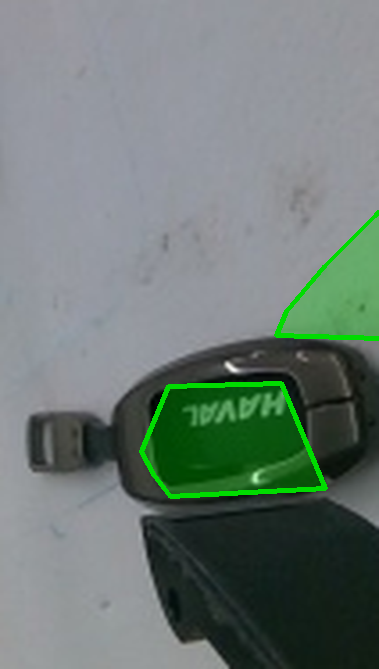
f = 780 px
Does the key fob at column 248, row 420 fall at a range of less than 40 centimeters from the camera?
yes

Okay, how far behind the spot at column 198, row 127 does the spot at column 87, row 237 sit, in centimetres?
4.4 centimeters

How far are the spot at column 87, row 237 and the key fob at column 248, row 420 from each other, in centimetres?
10.6 centimeters

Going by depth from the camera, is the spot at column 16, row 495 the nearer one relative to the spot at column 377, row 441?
no

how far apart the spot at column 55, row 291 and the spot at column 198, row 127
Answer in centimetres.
9.1 centimeters

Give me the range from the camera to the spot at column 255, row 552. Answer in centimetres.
8.7 centimeters

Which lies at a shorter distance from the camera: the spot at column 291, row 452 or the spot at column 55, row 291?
the spot at column 291, row 452

